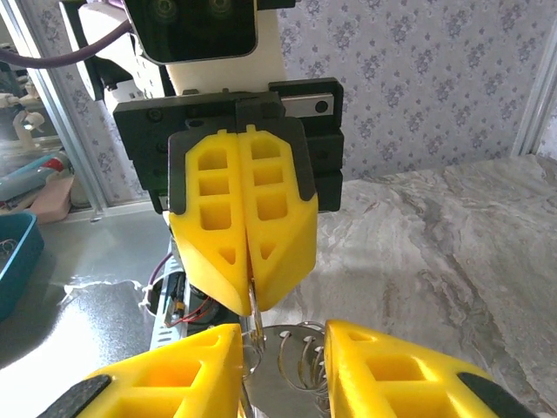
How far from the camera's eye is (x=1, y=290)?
0.492 m

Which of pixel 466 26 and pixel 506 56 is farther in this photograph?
pixel 506 56

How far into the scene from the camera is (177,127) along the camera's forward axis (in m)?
0.147

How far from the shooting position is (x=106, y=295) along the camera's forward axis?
1.737 feet

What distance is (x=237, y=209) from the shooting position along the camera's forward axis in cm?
11.3

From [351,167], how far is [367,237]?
26.4cm

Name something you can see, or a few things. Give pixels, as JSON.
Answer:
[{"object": "keyring", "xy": [253, 300]}]

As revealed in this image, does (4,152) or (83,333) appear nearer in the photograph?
(83,333)

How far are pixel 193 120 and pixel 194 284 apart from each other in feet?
0.219

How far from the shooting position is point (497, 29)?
0.689 metres

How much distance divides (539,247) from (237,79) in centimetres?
59.0

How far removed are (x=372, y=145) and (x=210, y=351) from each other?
30.40 inches

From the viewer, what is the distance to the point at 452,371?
64 millimetres

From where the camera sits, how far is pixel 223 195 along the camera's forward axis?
115 millimetres

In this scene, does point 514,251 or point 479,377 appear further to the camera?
point 514,251

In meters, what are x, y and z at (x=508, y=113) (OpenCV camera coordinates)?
(0.544, -0.228, 0.799)

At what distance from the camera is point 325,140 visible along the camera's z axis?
0.162 metres

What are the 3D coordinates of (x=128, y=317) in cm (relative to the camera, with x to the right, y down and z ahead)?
(-22.0, 15.7, 49.1)
